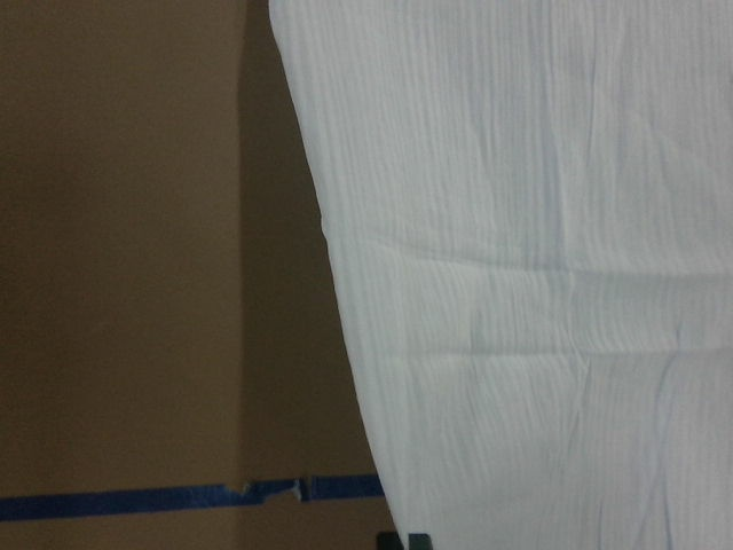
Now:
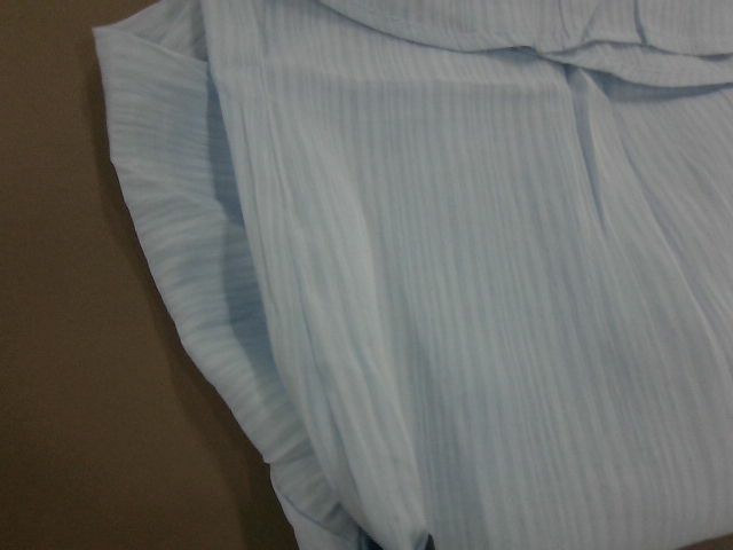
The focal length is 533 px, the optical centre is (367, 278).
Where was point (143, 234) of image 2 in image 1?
out of view
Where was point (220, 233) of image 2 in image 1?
out of view
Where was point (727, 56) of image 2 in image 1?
out of view
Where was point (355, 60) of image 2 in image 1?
out of view
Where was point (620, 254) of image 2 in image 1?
out of view
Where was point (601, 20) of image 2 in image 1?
out of view
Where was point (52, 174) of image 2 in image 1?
out of view
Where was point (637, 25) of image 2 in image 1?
out of view
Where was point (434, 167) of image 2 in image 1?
out of view
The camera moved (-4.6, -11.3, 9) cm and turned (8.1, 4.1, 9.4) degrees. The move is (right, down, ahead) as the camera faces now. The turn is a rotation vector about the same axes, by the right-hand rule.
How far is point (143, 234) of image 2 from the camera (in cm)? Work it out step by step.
Match in image 1: out of view, so can't triangulate
Estimated depth ≈ 18.7 cm
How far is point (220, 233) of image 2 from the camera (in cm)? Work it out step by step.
Match in image 1: out of view, so can't triangulate
Estimated depth ≈ 19.1 cm
